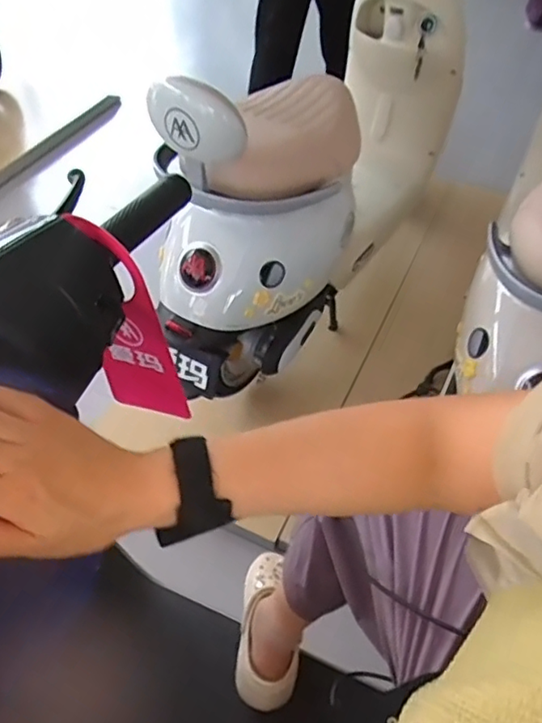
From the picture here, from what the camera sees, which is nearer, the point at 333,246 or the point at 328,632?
the point at 328,632

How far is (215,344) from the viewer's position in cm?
125.4

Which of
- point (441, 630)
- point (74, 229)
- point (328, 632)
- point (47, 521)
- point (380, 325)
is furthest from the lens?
point (380, 325)

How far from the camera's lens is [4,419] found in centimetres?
34.7

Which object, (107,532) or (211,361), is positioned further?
(211,361)

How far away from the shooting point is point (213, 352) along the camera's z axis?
1.259 meters

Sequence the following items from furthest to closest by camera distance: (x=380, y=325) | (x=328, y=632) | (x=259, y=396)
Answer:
(x=380, y=325) → (x=259, y=396) → (x=328, y=632)

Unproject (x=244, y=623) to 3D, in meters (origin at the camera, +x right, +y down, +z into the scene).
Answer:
(-0.041, 0.407, 0.885)

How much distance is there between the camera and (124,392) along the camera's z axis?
0.629 m

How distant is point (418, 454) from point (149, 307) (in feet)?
0.860

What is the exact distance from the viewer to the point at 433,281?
181.8cm

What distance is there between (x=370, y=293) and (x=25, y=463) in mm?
1547

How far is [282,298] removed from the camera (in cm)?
126.2

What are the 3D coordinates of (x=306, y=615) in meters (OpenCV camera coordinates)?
(0.048, 0.346, 0.778)

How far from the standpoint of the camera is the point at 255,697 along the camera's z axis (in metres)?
0.846

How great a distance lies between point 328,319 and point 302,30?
1.561 meters

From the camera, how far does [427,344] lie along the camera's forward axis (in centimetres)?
182.3

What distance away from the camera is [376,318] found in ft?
5.905

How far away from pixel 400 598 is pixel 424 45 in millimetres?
1533

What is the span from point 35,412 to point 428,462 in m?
0.249

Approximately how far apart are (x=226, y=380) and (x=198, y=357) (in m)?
0.269

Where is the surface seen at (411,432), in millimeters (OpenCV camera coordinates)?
(89, 45, 363)

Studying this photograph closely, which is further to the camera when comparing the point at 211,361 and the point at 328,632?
the point at 211,361
